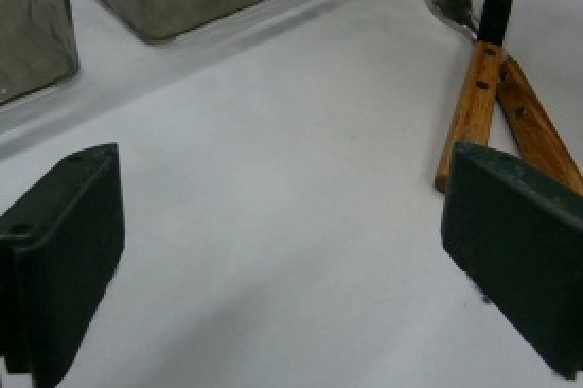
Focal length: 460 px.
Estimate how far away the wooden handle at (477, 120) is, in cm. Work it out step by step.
True span ~ 1.6 cm
Opposite edges: (454, 113), (490, 124)
Span in the image = sqrt((490 - 454)**2 + (124 - 113)**2) = 38 px
Distance = focal length * true span / span in the image = 460 * 1.6 / 38 = 19.4 cm
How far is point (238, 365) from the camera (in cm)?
13.1
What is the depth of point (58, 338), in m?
0.066
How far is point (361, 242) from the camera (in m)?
0.164
